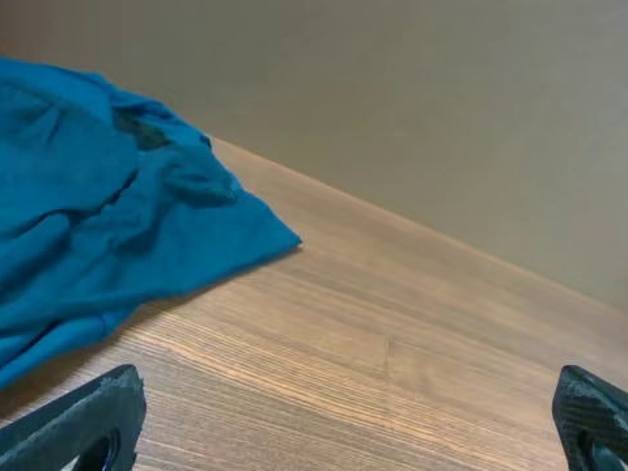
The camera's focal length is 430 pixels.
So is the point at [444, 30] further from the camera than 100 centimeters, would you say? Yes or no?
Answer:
no
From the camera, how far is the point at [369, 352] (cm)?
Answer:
36.2 centimeters
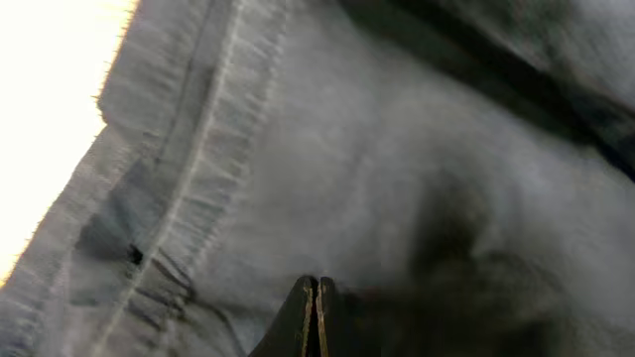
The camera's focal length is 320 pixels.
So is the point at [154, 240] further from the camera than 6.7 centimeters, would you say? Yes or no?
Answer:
yes
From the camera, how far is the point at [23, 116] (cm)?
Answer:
8.7 centimeters
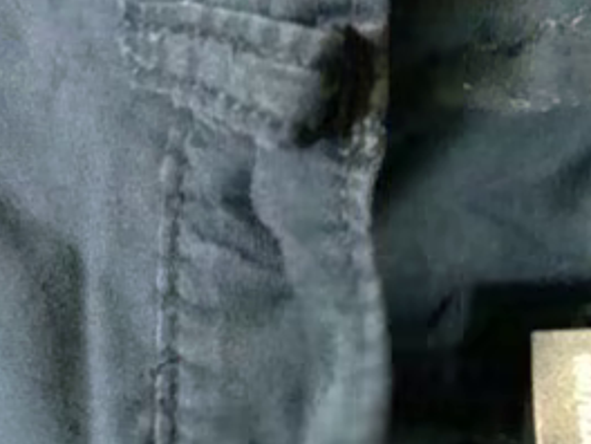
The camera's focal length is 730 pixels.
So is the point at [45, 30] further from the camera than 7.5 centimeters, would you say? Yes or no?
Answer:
yes
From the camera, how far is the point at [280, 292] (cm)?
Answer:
11.0 centimeters
